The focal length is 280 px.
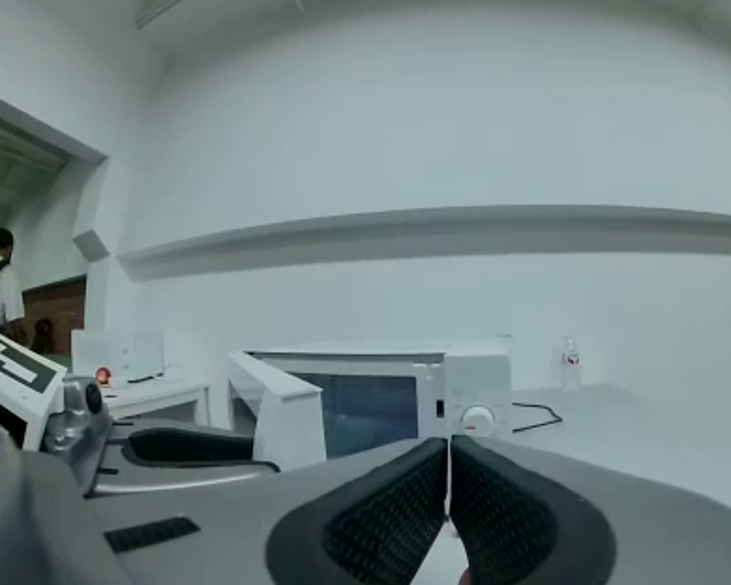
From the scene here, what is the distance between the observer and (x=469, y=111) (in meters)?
1.018

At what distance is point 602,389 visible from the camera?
2.584 feet

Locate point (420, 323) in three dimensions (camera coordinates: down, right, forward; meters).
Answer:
(0.124, 0.215, 1.110)

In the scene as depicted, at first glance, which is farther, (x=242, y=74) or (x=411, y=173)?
(x=242, y=74)

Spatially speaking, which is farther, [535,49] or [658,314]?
[535,49]

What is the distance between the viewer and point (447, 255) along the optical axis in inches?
43.43

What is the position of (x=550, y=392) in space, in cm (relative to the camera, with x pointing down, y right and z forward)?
(38.0, 65.7, 85.4)

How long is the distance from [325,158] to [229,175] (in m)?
0.527

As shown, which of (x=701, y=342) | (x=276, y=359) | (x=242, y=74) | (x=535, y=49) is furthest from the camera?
(x=242, y=74)

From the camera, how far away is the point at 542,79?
3.044 feet

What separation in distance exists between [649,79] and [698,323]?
126.5cm

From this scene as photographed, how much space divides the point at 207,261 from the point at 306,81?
3.420 feet

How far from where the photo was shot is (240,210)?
130.9 centimetres

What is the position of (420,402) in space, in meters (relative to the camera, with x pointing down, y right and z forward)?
(0.144, 0.067, 0.354)

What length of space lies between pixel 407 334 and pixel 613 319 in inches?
34.07

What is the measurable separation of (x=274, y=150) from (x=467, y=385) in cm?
137.1

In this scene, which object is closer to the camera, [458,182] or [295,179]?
[458,182]

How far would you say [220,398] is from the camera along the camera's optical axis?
55.41 inches

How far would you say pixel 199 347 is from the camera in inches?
58.06

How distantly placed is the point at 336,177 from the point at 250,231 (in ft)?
1.544

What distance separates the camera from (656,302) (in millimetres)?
781

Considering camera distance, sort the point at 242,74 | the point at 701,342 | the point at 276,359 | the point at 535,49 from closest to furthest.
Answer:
the point at 276,359, the point at 701,342, the point at 535,49, the point at 242,74

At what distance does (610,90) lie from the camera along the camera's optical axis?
815 millimetres
